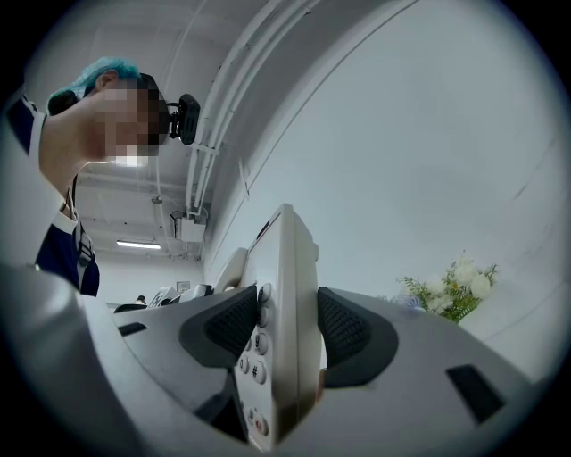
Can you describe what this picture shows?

A wide-angle view of a gripper with two dark pads around a pale device with round buttons, with a person in a blue hair cover leaning in on the left and a bunch of white flowers on the right.

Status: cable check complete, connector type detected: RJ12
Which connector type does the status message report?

RJ12

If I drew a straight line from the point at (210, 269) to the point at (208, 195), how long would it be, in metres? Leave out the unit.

1.809

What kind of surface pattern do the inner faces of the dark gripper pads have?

A fine, dotted mesh-like texture

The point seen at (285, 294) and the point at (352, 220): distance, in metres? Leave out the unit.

0.479

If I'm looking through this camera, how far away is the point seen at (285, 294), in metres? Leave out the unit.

0.080

